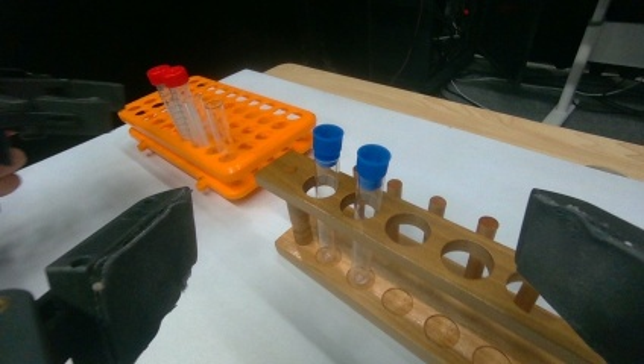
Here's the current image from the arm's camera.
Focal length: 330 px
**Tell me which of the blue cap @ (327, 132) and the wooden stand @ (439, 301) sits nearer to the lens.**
The nearer one is the blue cap.

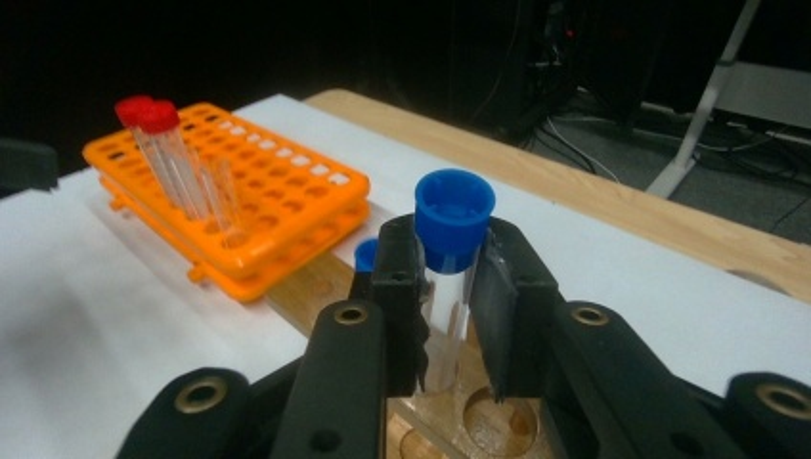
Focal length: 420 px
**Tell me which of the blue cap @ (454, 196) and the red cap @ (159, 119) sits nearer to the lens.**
The nearer one is the blue cap.

